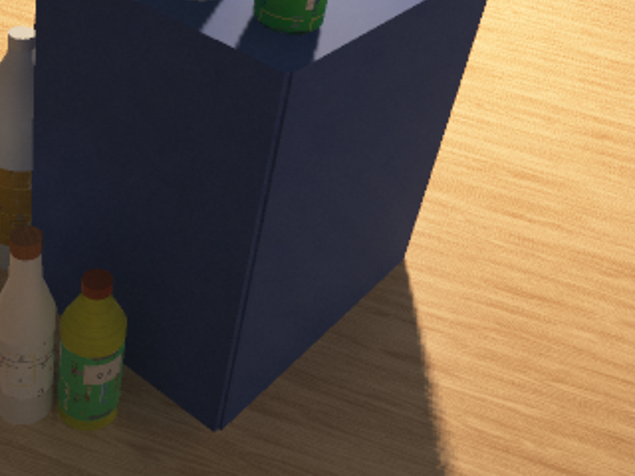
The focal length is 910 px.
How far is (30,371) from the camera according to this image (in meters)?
0.895

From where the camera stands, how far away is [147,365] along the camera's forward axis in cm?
100.6

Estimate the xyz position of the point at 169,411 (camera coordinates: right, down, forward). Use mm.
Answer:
(-161, 187, 996)

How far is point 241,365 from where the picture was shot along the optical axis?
946 mm

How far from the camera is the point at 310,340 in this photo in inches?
43.36

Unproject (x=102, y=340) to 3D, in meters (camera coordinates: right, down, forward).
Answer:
(-0.208, 0.099, 0.877)

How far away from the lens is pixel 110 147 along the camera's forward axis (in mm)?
877

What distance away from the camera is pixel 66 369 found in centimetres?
90.7

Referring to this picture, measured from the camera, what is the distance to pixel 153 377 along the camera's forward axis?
1009mm

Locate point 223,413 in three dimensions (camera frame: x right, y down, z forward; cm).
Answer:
(-10.0, 18.4, 97.6)

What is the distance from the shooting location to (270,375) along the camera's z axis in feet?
3.418

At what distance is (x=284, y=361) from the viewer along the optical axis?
1.059 m
